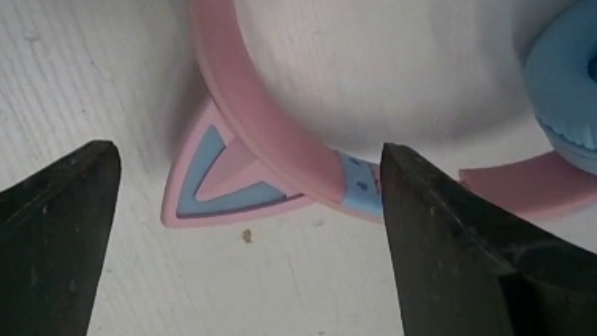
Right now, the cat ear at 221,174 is 0.058 metres from the gripper tips.
